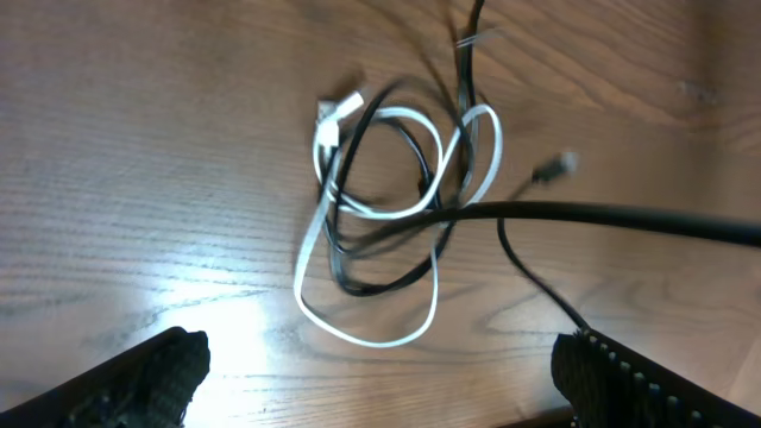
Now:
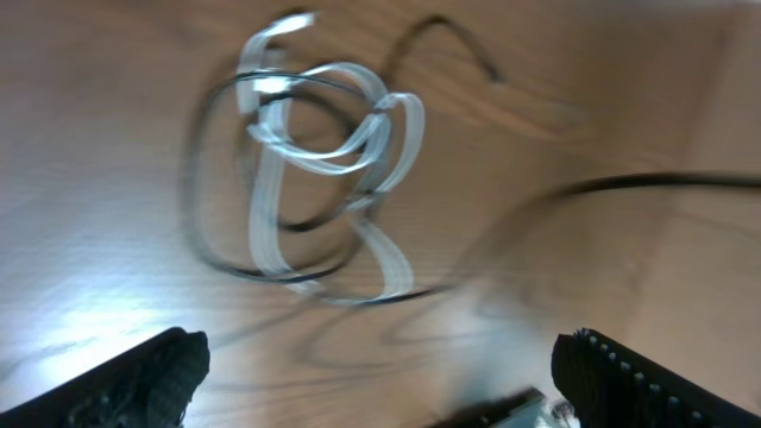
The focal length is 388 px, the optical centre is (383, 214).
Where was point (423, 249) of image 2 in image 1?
[524, 237]
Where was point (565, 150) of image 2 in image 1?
[692, 137]
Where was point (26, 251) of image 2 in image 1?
[173, 213]
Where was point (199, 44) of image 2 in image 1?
[324, 22]
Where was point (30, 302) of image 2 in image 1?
[173, 259]
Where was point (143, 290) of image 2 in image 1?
[262, 257]
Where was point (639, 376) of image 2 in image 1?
on the gripper
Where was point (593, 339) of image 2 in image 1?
on the gripper
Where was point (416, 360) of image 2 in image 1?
[507, 353]
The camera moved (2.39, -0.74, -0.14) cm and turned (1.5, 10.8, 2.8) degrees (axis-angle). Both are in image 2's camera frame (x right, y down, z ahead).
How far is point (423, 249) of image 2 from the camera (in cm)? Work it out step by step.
In image 1: (524, 237)
Lens distortion: small
Without the rotation = (524, 237) rotated by (-1.5, -10.8, -2.8) degrees = (447, 241)
Parallax in x = 447 - 423 = 24 px
Pixels from centre = 447 - 383 = 64 px
Depth = (focal length · move right - pixels from centre · move ahead) / parallax = (388 · 2.39 - 64 · (-0.14)) / 24 = (927.32 - (-8.96)) / 24 = 936.28 / 24 = 39.0 cm
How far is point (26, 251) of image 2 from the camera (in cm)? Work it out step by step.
In image 1: (173, 213)
Lens distortion: small
Without the rotation = (173, 213) rotated by (-1.5, -10.8, -2.8) degrees = (67, 237)
Parallax in x = 67 - 26 = 41 px
Pixels from centre = 67 - 383 = -316 px
Depth = (focal length · move right - pixels from centre · move ahead) / parallax = (388 · 2.39 - (-316) · (-0.14)) / 41 = (927.32 - 44.24) / 41 = 883.08 / 41 = 21.5 cm
